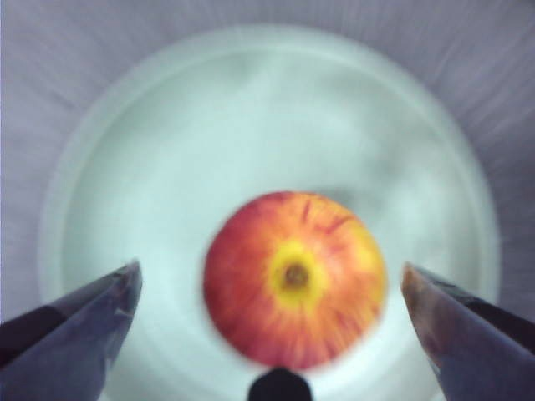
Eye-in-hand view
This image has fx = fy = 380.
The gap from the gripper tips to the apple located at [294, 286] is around 1.9 cm.
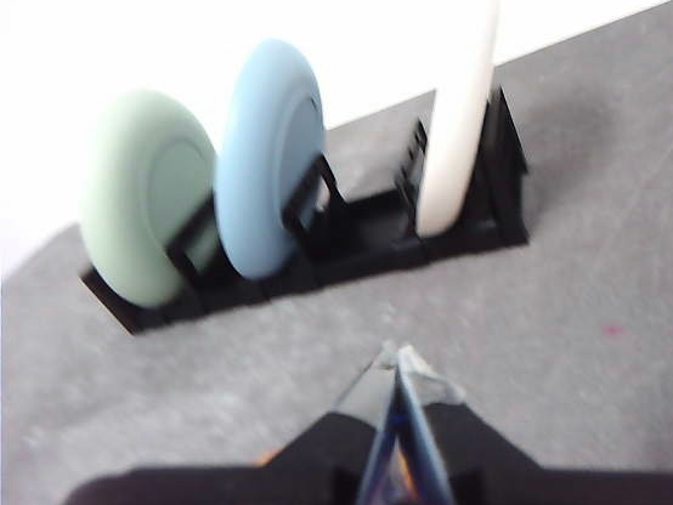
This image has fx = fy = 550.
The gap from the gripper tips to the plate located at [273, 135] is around 28.0 cm.
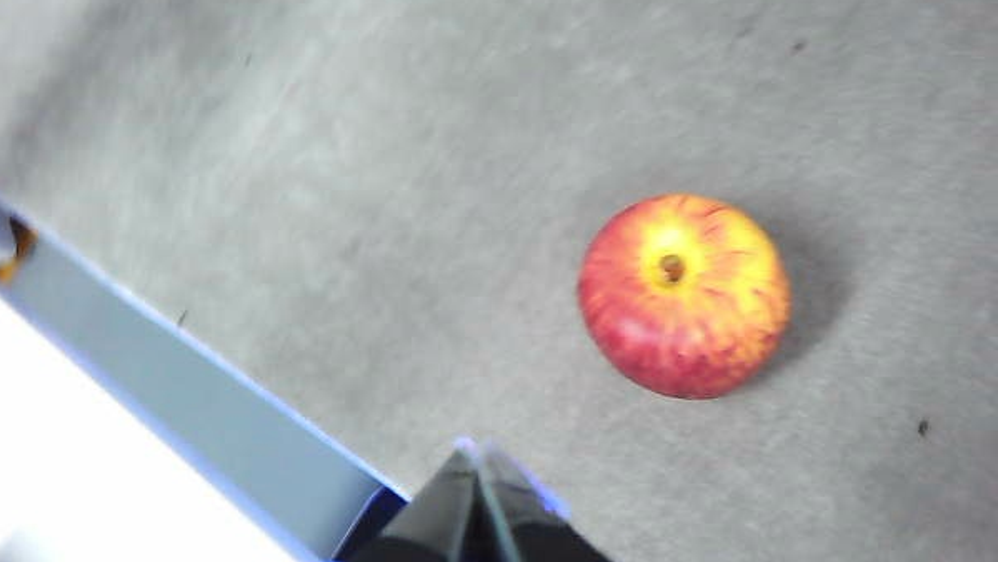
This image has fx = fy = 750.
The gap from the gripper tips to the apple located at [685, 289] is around 14.2 cm.
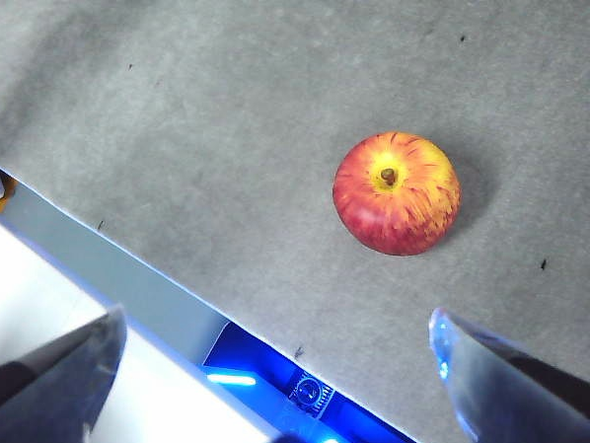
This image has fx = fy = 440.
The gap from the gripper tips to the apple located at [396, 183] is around 14.5 cm.
